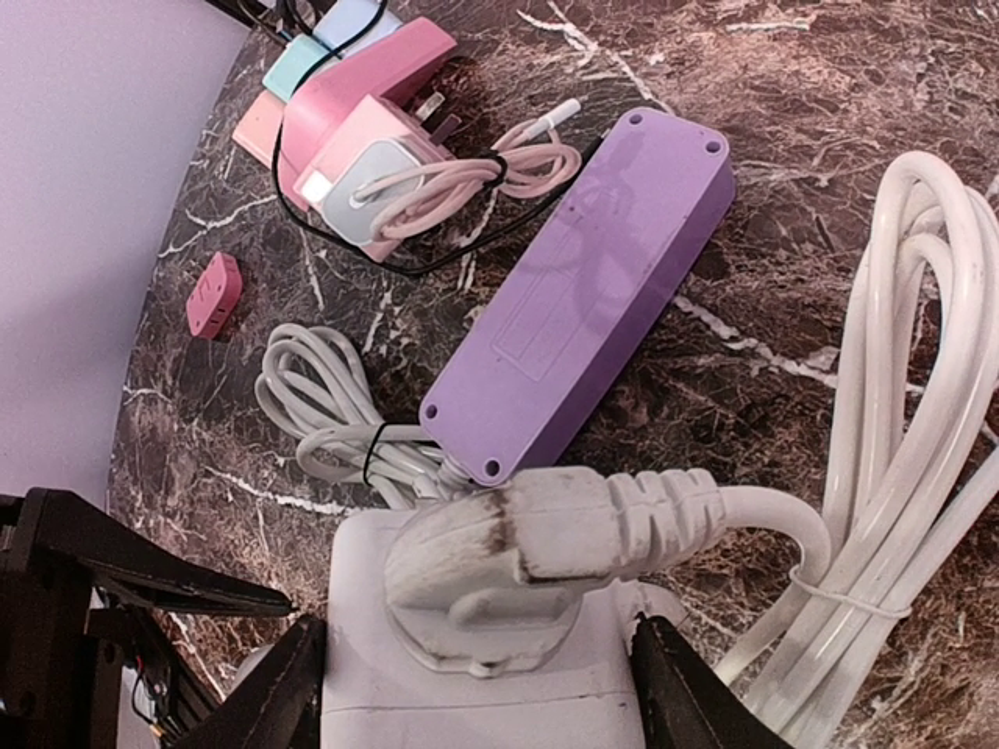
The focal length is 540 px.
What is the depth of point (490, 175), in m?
0.155
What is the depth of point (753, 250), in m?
0.189
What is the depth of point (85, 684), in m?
0.124
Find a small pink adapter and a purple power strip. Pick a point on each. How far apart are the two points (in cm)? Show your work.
Small pink adapter: pixel (216, 292), depth ≈ 39.1 cm
Purple power strip: pixel (612, 256), depth ≈ 18.6 cm
Difference across the image ≈ 26.4 cm
Depth difference = 39.1 - 18.6 = 20.5 cm
Straight-line distance = sqrt(difference across the image^2 + depth difference^2) = sqrt(26.4^2 + 20.5^2) = 33.4 cm
